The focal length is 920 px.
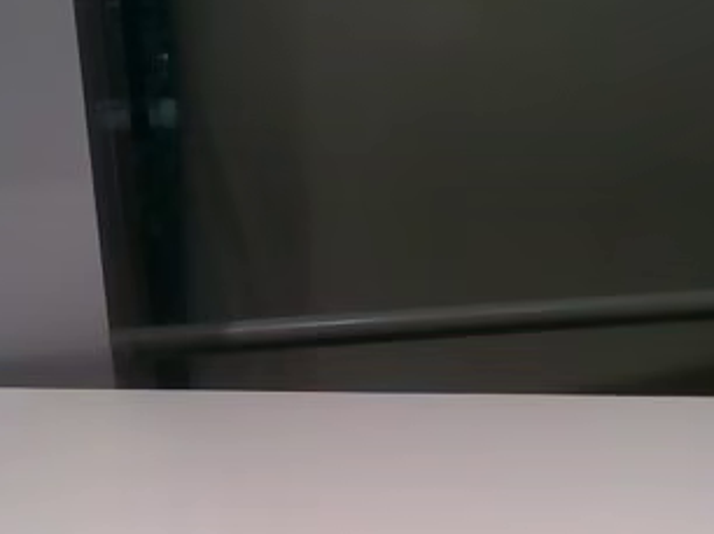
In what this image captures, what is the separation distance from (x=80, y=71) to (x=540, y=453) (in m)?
0.296

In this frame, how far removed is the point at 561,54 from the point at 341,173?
23.0 cm

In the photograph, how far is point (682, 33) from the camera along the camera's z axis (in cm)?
89.2

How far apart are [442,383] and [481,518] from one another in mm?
632

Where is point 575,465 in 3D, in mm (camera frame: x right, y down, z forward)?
(93, 85, 387)

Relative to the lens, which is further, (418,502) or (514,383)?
(514,383)

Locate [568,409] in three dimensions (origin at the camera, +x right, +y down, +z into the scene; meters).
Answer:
(0.102, 0.070, 0.444)

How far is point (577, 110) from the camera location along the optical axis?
0.900 meters

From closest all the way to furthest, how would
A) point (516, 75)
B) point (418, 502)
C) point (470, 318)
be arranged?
point (418, 502) < point (470, 318) < point (516, 75)

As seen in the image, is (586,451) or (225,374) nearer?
(586,451)

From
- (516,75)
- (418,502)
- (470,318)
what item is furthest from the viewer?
(516,75)

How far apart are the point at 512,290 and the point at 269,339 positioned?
0.280 m

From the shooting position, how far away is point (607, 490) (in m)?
0.366

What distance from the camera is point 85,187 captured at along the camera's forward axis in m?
0.484

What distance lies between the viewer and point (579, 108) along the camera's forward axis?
900mm

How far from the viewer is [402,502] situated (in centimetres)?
35.8

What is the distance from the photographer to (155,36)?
85.4cm

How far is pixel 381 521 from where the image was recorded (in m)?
0.344

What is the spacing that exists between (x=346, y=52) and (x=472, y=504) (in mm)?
588

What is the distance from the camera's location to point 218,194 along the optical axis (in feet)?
2.935

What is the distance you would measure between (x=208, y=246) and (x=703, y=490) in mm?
623

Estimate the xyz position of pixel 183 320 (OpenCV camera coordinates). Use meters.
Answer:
(-0.179, 0.056, 0.932)
